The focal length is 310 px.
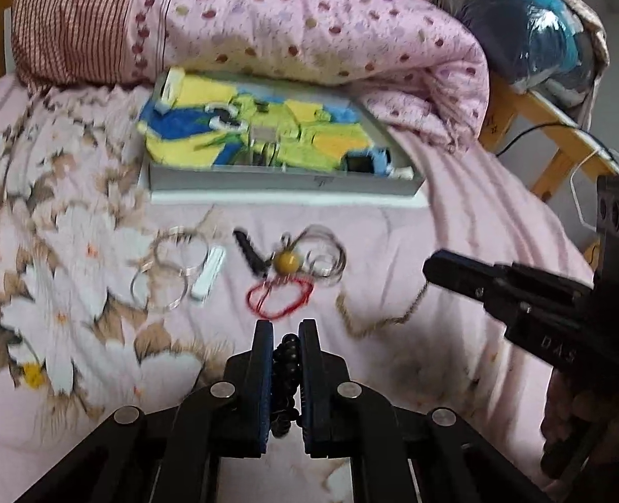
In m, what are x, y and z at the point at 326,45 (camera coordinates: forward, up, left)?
(0.395, 0.310, -0.032)

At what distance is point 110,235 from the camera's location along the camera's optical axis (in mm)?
222

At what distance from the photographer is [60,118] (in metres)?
0.294

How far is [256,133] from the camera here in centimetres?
29.9

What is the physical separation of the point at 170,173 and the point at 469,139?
0.567 m

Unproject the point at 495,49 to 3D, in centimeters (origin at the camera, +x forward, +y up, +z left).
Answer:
(48.5, 43.7, -42.1)

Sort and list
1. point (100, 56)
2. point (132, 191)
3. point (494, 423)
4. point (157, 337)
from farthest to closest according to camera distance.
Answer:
point (100, 56), point (132, 191), point (494, 423), point (157, 337)

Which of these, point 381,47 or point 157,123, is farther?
point 381,47

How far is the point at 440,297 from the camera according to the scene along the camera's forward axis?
0.296 meters

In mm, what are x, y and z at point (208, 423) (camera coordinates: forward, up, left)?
(65, -42, 24)

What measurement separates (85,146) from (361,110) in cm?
44.4

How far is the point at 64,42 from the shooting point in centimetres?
27.3

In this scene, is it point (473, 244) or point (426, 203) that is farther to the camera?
point (426, 203)

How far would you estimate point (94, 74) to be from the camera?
1.122ft

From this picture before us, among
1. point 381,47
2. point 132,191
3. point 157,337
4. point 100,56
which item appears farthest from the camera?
point 381,47

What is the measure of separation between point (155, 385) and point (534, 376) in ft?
1.164

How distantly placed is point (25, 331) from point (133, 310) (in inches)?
3.48

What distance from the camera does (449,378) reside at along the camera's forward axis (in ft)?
0.773

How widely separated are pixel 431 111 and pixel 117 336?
25.37 inches

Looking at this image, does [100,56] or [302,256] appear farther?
[100,56]

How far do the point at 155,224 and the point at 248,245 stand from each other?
0.085m

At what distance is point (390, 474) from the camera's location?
0.049 m

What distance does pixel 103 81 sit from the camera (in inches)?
14.41
